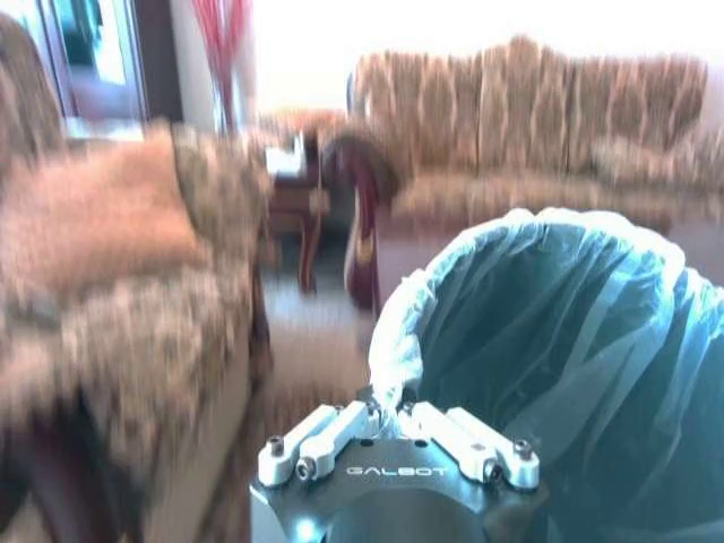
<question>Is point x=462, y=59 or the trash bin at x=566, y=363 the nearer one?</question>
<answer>Of point x=462, y=59 and the trash bin at x=566, y=363, the shallower in depth is the trash bin at x=566, y=363.</answer>
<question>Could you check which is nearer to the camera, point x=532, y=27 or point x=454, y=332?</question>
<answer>Of point x=532, y=27 and point x=454, y=332, the camera is closer to point x=454, y=332.</answer>
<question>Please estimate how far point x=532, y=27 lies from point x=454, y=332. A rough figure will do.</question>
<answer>The vector from point x=532, y=27 to point x=454, y=332 has a length of 2.6 meters.</answer>
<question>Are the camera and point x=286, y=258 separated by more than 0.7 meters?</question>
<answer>Yes</answer>
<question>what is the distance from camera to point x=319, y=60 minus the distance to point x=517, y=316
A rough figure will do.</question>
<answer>The extra depth of point x=319, y=60 over point x=517, y=316 is 2.2 meters.</answer>
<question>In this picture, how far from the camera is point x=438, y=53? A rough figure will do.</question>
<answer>Measured from the camera, point x=438, y=53 is 2.4 meters away.</answer>
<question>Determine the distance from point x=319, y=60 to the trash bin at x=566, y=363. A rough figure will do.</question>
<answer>The distance separating point x=319, y=60 and the trash bin at x=566, y=363 is roughly 2.5 meters.</answer>
